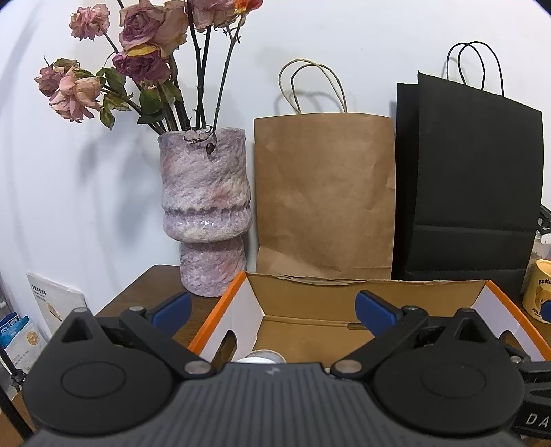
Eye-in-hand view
distance from camera to the spot at <346, 322>?
Answer:
Approximately 11.8 inches.
Guess how far the spot at <155, 318> is from the lens.
Answer:
Approximately 3.8 inches.
Next: depth of the spot at <73, 197> minus depth of the spot at <115, 122>.
Answer:
Approximately 3.0 inches.
Checking: how far is the spot at <435, 286> from my camera right now?
Answer:
Approximately 10.4 inches.
What's the length of the vector from the spot at <330, 309> to the spot at <73, 197>?
Answer:
Approximately 25.1 inches.
what depth is the spot at <330, 309> at
Answer:
Approximately 11.8 inches.
what depth is the spot at <460, 223> at
Answer:
Approximately 10.9 inches.
